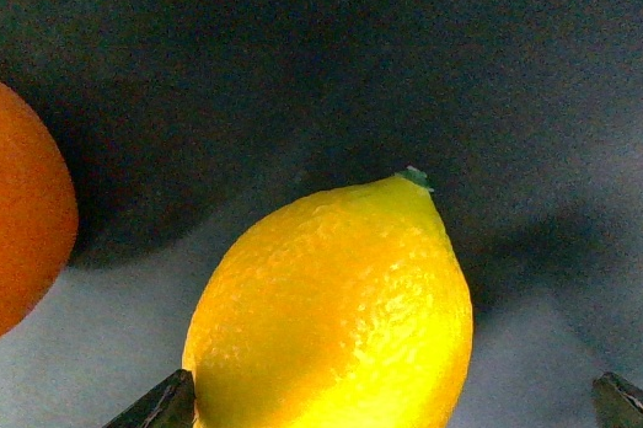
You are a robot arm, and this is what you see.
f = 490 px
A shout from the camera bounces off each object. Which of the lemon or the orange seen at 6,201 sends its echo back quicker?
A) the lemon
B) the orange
A
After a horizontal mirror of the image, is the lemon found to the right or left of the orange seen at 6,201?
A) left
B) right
A
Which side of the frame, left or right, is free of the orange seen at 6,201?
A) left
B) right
B
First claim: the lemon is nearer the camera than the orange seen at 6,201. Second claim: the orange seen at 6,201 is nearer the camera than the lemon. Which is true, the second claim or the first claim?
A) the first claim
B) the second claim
A
